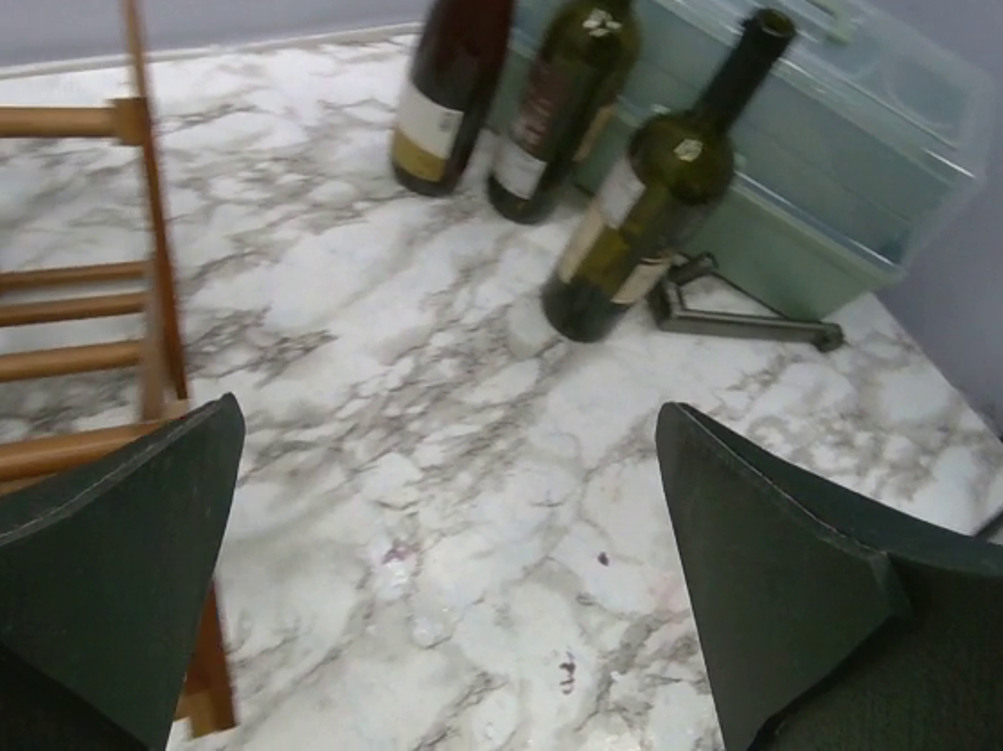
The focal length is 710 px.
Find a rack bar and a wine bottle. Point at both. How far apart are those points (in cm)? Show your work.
Rack bar: at (97, 356), depth ~ 31.1 cm
Wine bottle: at (457, 63), depth ~ 53.2 cm
Offset in the image plane ~ 26.2 cm
Depth offset = 53.2 - 31.1 = 22.1 cm
Straight-line distance = sqrt(offset in the image plane**2 + depth offset**2) = sqrt(26.2**2 + 22.1**2) = 34.3 cm
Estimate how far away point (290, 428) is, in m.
0.492
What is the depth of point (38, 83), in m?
0.594
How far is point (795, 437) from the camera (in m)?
0.615
